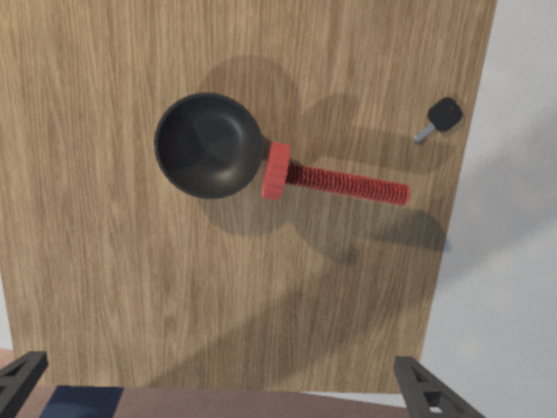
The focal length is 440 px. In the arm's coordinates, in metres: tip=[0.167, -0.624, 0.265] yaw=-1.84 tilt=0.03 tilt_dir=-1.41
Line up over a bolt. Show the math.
Bolt: at (326, 180)
Spot straight below the gripper: (246, 130)
Error right in the image ≈ 0.067 m
Error up in the image ≈ -0.039 m
Image right, in the arm's axes = (cos(yaw), sin(yaw)) = (cos(-1.84), sin(-1.84)) = (-0.266, -0.964)
Image up, in the arm's axes = (-sin(yaw), cos(yaw)) = (0.964, -0.266)
Move = error right × image right + error up × image up = 0.067 × (-0.266, -0.964) + (-0.039) × (0.964, -0.266) = (-0.055, -0.054) m
Goal = tip + move = (0.167, -0.624) + (-0.055, -0.054) = (0.112, -0.678) m
Length of the move = √((-0.055)² + (-0.054)²) = 0.077 m
Lined up before the move (within 0.02 m)? 0.077 ≥ 0.02, so no
